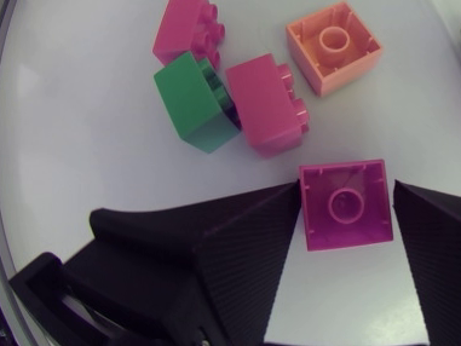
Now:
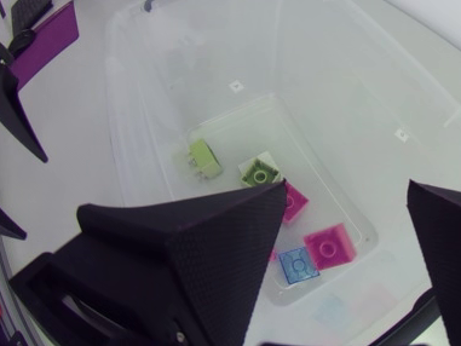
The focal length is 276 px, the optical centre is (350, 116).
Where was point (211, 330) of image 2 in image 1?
on the gripper
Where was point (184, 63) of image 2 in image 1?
out of view
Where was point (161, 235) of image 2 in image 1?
on the gripper
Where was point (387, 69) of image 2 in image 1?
out of view
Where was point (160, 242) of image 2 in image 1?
on the gripper
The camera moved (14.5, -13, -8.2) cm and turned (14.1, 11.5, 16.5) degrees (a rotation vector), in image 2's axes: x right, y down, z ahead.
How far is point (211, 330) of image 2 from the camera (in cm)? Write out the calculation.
Match in image 1: it moves with the camera, so can't triangulate
Depth by eye ≈ 4.6 cm
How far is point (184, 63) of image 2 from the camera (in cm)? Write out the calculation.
Match in image 1: out of view, so can't triangulate
Depth by eye ≈ 23.2 cm
